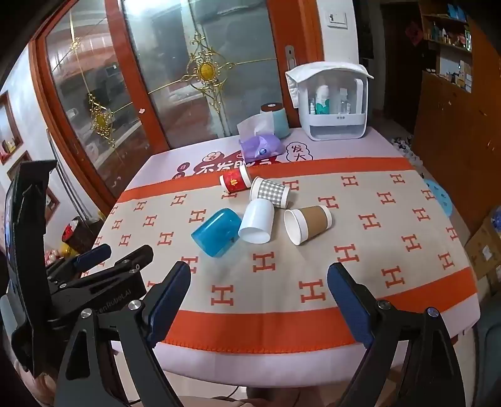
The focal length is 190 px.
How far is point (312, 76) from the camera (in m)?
0.519
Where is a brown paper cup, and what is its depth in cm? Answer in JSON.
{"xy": [305, 224], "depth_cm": 36.7}
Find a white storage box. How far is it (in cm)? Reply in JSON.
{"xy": [305, 78], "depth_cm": 49.2}
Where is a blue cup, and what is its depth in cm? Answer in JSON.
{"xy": [216, 235], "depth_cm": 41.0}
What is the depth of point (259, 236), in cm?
41.1
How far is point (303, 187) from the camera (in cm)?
52.5
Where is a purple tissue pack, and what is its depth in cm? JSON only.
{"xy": [265, 146], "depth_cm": 62.7}
